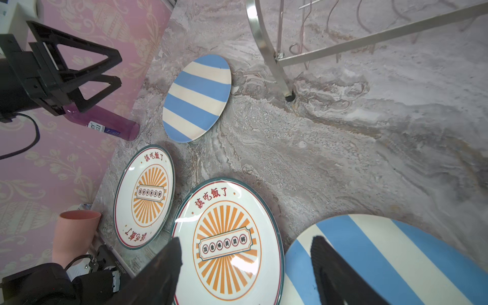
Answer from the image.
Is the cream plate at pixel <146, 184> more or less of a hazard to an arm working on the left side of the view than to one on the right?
more
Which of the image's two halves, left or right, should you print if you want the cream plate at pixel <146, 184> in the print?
left
